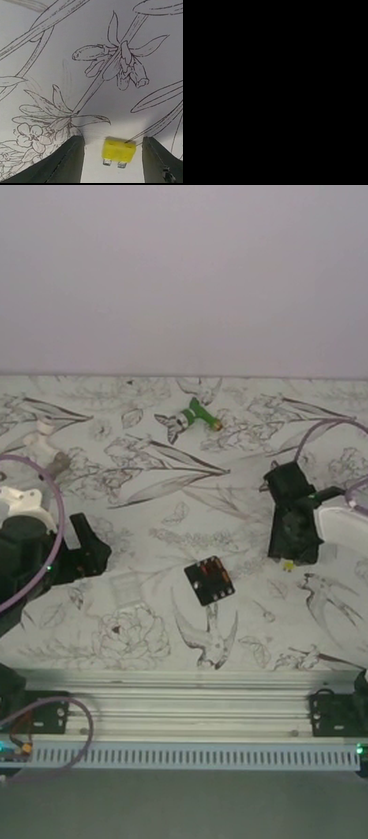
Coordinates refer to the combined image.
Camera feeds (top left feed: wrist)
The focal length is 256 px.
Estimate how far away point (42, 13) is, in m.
0.115
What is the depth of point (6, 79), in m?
0.131
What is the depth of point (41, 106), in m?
0.139
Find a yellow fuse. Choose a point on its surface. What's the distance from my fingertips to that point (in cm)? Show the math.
Where the fingertips would meet: pixel (107, 142), depth ~ 14.9 cm
Yellow fuse: pixel (119, 150), depth ~ 15.3 cm
Ahead = object depth - fingertip depth = 15.3 - 14.9 = 0.4 cm
Right of the fingertips ~ 0.7 cm
Down from the fingertips ~ 0.5 cm
Distance = sqrt(ahead**2 + right**2 + down**2) = sqrt(0.4**2 + 0.7**2 + 0.5**2) = 0.9 cm
